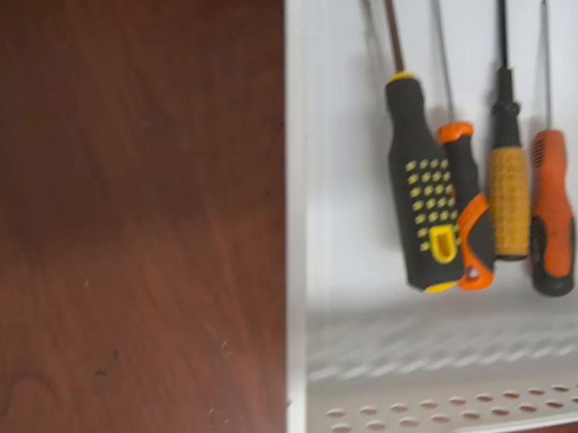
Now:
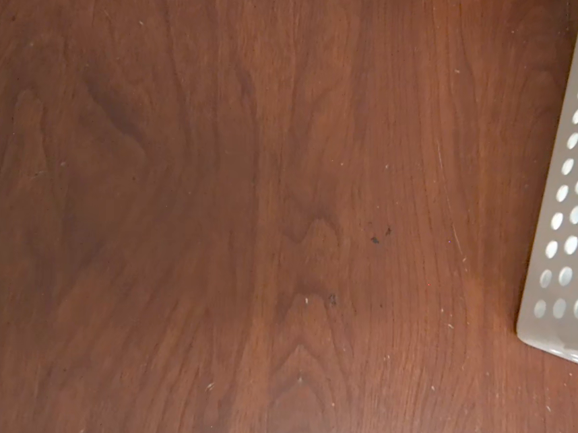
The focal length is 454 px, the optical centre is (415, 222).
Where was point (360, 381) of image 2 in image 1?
out of view
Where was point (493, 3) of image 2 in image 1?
[170, 8]
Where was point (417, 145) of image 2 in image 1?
[120, 240]
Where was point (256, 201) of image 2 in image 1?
out of view
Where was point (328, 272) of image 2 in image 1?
[54, 431]
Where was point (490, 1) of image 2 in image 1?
[165, 8]
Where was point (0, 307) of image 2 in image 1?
out of view
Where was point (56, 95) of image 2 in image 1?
out of view
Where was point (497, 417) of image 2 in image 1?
out of view
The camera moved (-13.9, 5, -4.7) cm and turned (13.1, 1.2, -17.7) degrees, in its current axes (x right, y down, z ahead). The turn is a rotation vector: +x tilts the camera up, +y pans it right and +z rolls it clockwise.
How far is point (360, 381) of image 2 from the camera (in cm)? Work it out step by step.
In image 1: out of view, so can't triangulate
Depth by eye ≈ 21.5 cm
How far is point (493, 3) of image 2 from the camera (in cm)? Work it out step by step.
In image 1: (170, 8)
Lens distortion: small, but non-square pixels can throw off triangulation
Depth by eye ≈ 27.4 cm
